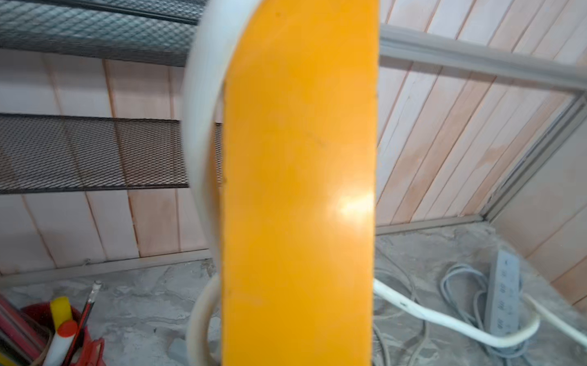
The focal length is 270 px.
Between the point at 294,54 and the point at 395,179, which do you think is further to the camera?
the point at 395,179

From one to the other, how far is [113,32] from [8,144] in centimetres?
17.3

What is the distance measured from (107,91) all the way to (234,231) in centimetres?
31.7

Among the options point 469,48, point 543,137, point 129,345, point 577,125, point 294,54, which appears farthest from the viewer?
point 543,137

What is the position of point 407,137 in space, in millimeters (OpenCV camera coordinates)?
(217, -81, 524)

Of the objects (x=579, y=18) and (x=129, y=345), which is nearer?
(x=129, y=345)

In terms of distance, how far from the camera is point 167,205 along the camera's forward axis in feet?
1.33

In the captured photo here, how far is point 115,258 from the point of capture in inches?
16.69

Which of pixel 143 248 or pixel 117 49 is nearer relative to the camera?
pixel 117 49

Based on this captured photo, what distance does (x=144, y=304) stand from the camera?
0.41 m

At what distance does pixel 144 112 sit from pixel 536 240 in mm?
897

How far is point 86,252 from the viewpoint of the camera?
15.66 inches

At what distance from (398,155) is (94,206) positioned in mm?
512

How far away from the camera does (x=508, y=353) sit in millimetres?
455

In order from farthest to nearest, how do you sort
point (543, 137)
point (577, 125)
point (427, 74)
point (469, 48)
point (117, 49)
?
point (543, 137) > point (577, 125) > point (427, 74) > point (469, 48) > point (117, 49)

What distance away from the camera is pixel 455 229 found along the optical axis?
2.271 ft

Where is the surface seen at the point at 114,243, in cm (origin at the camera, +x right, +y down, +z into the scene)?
(-26.6, 8.4, 40.8)

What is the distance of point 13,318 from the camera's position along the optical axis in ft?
0.78

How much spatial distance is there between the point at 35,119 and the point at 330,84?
357 mm

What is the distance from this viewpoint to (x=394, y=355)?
43.1 centimetres

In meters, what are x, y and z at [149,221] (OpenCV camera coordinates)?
(-0.214, 0.054, 0.411)

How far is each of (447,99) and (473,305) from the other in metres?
0.37

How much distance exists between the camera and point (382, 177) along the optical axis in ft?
1.86
